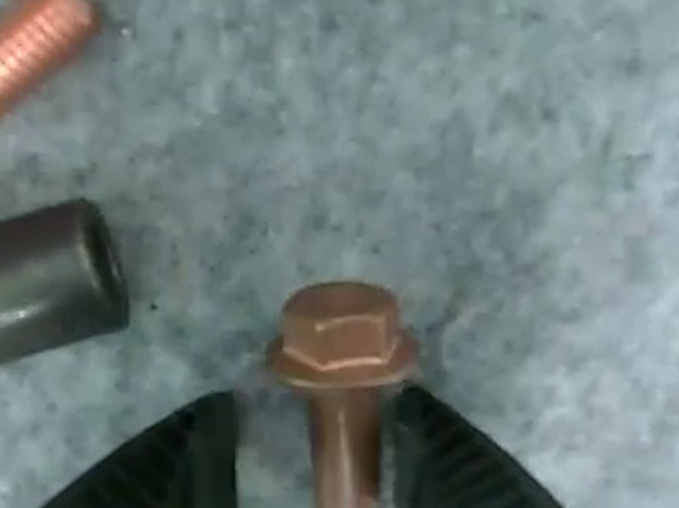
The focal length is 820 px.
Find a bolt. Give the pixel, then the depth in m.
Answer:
(346,374), 0.102 m

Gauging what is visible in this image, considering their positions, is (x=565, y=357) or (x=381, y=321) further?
(x=565, y=357)

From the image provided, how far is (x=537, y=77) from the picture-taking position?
11.5 cm

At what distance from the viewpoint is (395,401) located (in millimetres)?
116

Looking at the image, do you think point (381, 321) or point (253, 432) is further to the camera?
point (253, 432)

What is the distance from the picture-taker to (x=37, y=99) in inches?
4.24

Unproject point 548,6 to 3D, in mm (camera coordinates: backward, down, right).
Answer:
(-113, -33, 28)

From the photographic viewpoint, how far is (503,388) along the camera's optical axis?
125 mm

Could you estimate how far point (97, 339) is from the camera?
0.380 feet

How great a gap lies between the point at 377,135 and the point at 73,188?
42mm

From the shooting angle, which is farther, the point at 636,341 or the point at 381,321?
the point at 636,341

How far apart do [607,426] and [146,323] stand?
0.234ft

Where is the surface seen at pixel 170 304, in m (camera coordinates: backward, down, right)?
(-0.116, 0.007, -0.024)

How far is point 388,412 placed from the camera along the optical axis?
116mm

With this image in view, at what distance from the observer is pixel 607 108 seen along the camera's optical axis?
117 mm

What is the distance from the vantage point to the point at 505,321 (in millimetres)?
122

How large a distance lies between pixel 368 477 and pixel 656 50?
0.070 meters
